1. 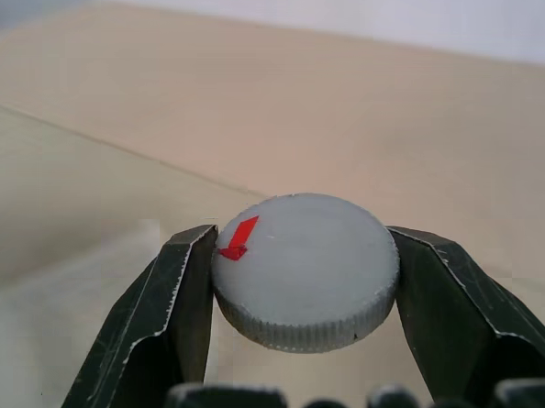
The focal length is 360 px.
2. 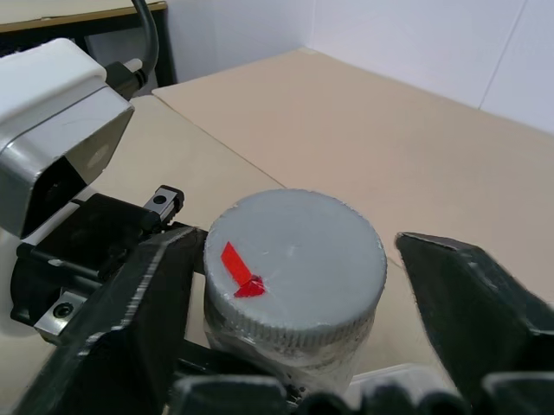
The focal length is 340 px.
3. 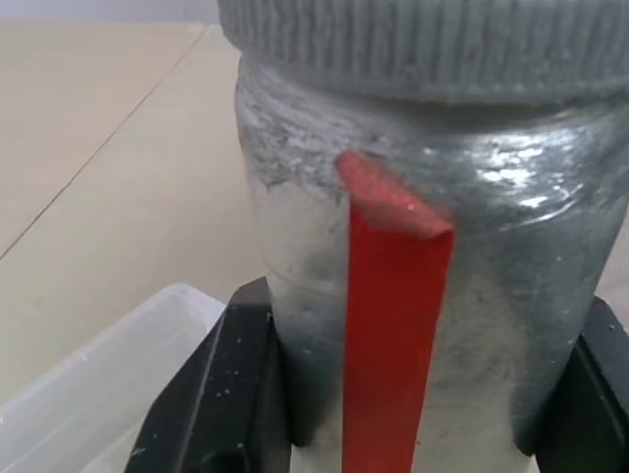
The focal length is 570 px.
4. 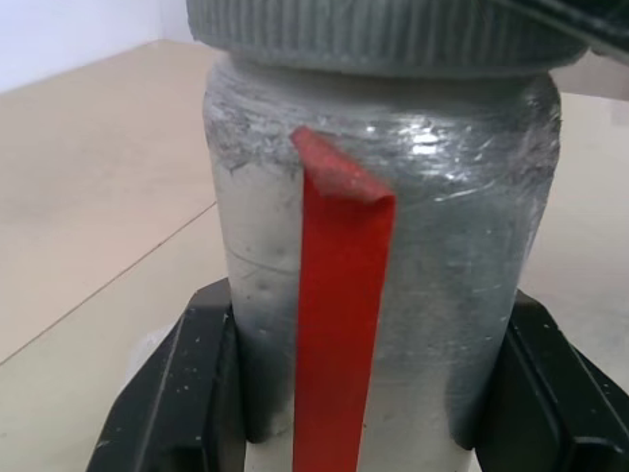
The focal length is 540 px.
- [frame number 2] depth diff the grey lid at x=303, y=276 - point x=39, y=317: -3.5 centimetres
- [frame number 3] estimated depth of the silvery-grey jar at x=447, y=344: 6.0 centimetres
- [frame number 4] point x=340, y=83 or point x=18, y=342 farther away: Point x=18, y=342
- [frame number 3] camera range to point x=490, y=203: 5.4 centimetres
